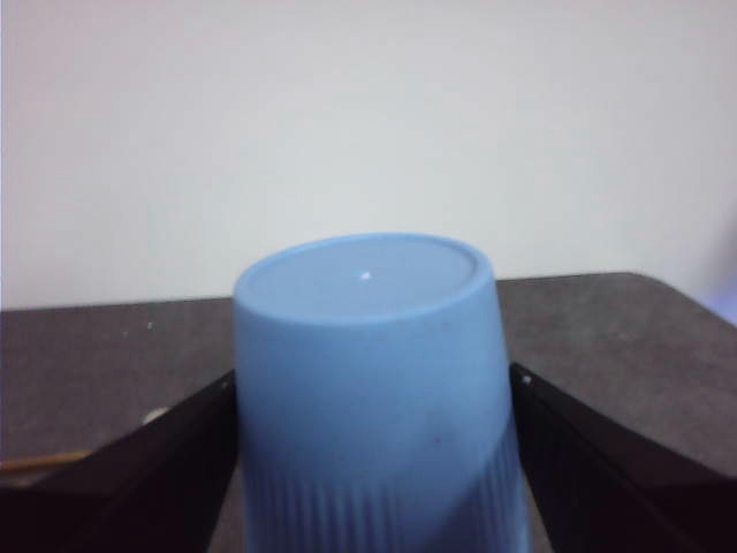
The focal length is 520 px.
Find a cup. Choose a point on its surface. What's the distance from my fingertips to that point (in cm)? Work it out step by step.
Where the fingertips would meet: pixel (376, 382), depth ≈ 13.3 cm
Cup: pixel (380, 438), depth ≈ 9.3 cm
Forward = object depth - fingertip depth = 9.3 - 13.3 = -4.0 cm
Right of the fingertips ≈ 0.1 cm
Down from the fingertips ≈ 0.2 cm
Straight-line distance = √(forward² + right² + down²) = √((-4.0)² + 0.1² + 0.2²) = 4.0 cm
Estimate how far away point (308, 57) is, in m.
0.567
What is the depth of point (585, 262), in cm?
79.8
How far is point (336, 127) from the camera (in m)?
0.607
